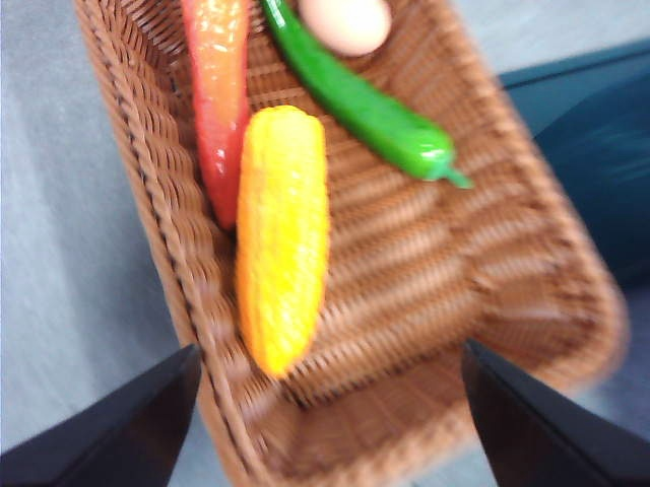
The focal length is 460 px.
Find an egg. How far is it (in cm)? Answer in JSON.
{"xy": [345, 22], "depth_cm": 27.9}
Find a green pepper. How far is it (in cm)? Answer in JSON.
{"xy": [355, 96], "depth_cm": 27.4}
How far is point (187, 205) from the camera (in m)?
0.232
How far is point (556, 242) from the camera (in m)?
0.238
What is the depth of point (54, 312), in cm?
25.4
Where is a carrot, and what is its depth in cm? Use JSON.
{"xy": [215, 91], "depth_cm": 24.8}
